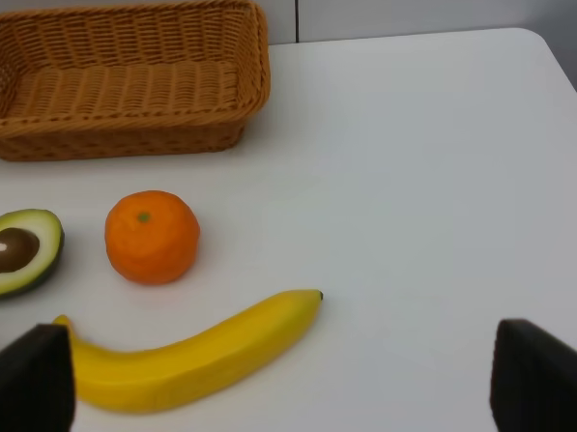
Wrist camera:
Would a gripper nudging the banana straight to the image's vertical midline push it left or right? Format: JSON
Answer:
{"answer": "right"}
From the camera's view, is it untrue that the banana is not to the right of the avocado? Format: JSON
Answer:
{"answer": "yes"}
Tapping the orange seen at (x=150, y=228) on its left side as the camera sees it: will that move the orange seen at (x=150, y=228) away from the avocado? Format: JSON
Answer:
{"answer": "yes"}
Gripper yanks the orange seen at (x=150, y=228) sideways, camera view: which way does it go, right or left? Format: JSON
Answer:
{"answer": "right"}
